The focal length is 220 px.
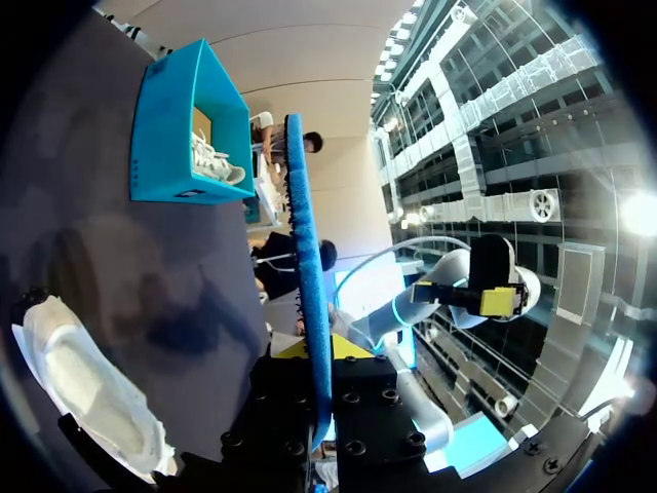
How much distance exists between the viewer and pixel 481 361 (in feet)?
14.217

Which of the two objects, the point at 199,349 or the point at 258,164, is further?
the point at 258,164

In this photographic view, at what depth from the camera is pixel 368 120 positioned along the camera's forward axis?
7.430 ft

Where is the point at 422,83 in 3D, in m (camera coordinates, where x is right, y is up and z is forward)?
(2.495, 4.365, 3.970)

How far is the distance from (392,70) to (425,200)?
164.58 inches

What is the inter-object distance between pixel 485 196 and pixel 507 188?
0.629 meters

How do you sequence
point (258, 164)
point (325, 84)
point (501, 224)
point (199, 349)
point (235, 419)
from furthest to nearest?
point (501, 224) > point (325, 84) > point (258, 164) > point (235, 419) > point (199, 349)

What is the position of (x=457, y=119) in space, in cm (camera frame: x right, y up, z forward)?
(279.0, 281.4, 337.2)

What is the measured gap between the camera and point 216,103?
457 mm

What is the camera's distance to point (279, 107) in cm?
199.6

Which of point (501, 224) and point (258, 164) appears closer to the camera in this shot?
point (258, 164)

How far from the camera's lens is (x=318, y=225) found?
2345 millimetres

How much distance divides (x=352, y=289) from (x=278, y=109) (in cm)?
208.3

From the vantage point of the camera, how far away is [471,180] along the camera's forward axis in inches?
146.74

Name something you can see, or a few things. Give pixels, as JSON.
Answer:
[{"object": "insole", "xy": [307, 257]}]

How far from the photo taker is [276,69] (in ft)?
4.911

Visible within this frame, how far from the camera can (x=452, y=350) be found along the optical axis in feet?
17.758

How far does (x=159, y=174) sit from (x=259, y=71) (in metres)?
2.076
